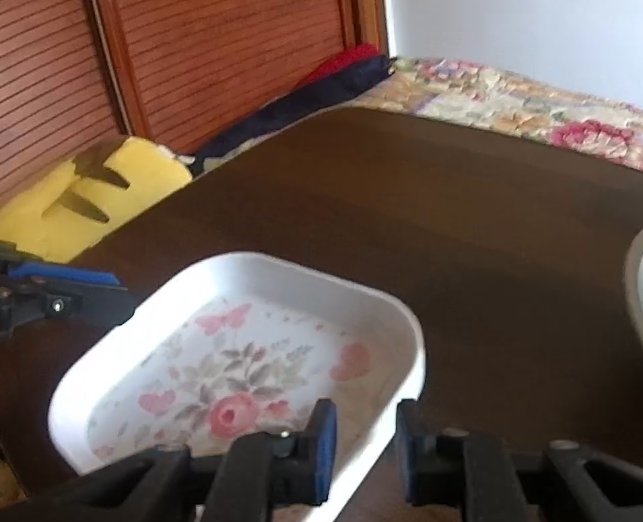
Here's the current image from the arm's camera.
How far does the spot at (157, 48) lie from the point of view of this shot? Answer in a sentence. It's 900 mm away.
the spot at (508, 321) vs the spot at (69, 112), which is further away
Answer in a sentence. The more distant is the spot at (69, 112).
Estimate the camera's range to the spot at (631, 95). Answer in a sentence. I'd estimate 1688 mm.
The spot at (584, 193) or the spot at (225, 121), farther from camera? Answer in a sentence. I'd go with the spot at (225, 121).
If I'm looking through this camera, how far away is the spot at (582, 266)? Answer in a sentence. I'd say 292 mm.
